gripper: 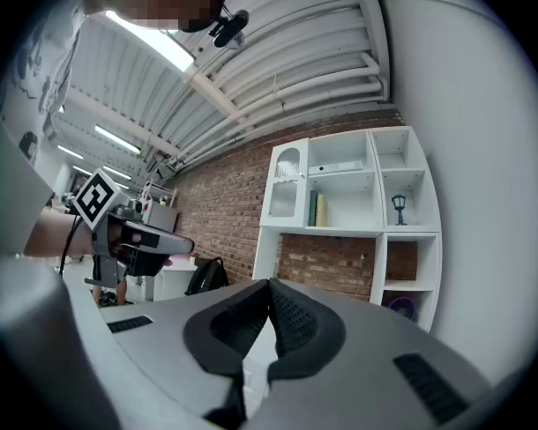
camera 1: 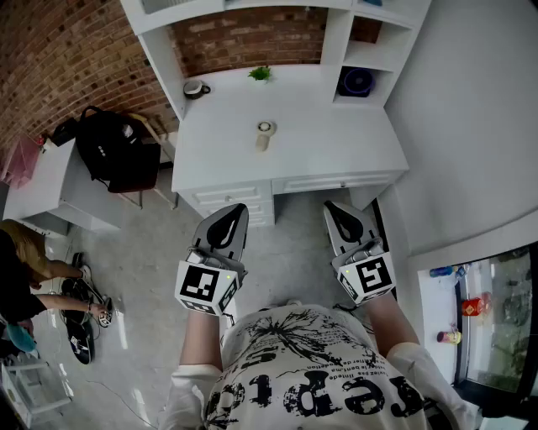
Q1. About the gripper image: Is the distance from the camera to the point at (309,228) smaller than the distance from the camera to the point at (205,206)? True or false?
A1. true

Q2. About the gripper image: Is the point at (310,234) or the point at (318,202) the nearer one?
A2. the point at (318,202)

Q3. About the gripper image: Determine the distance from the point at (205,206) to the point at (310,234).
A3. approx. 168.2 cm

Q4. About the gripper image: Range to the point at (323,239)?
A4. approx. 99.6 cm

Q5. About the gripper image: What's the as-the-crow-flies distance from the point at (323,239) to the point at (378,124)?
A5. approx. 134.9 cm

